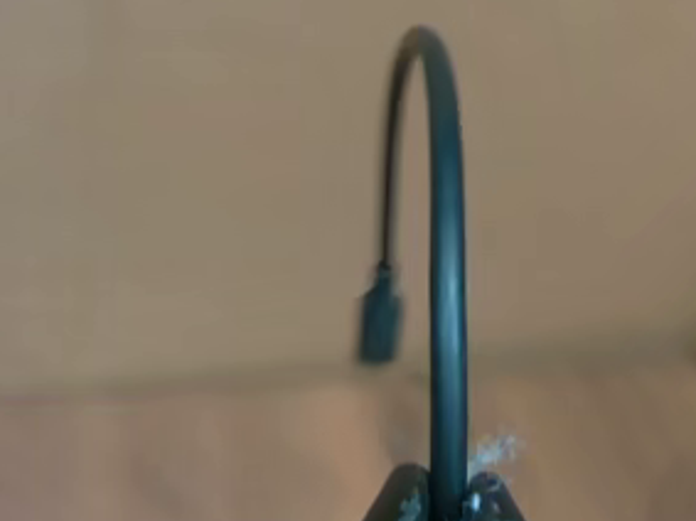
I'm trying to tell which is farther from the camera, point [694, 305] or point [313, 165].
Answer: Point [694, 305]
Give me the depth of point [13, 377].
Answer: 59.3 cm
How far from the camera would you say point [175, 455] is?
Answer: 59.7 cm
How far from the camera would you say point [682, 271] is?
Answer: 66.8 cm
Please report the distance between the lens and point [291, 67].
Answer: 44.0 cm
